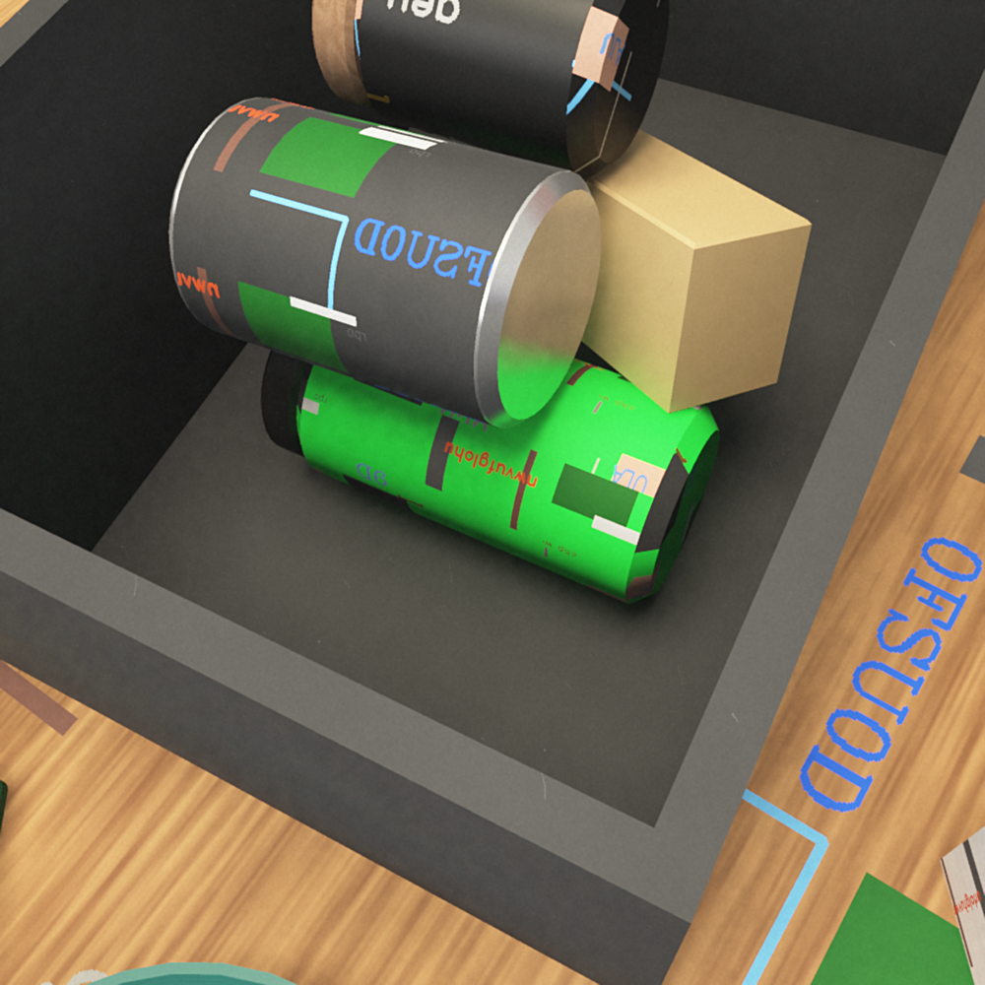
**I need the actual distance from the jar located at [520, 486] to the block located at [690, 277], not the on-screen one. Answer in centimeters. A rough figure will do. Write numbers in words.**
eight centimetres

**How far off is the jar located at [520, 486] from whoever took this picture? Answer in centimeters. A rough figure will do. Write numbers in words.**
thirty-four centimetres

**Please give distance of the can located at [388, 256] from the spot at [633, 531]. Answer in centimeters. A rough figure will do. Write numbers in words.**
eleven centimetres

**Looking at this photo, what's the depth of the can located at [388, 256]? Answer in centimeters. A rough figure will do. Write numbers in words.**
twenty-eight centimetres

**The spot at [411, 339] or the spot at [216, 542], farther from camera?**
the spot at [216, 542]

